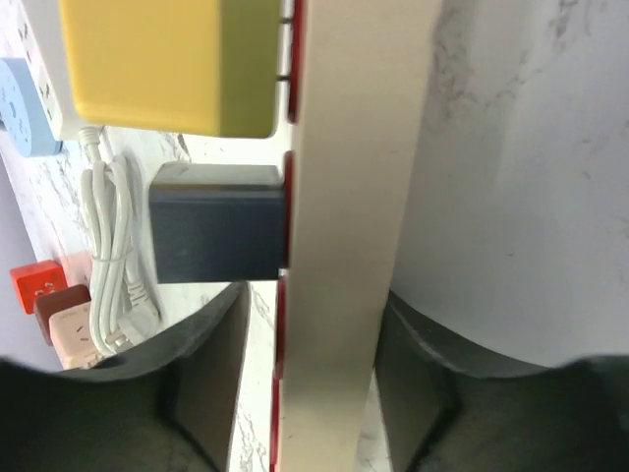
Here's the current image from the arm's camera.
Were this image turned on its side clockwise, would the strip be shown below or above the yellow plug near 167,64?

below

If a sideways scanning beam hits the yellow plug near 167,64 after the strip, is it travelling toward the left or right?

left

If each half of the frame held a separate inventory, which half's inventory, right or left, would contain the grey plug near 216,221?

left

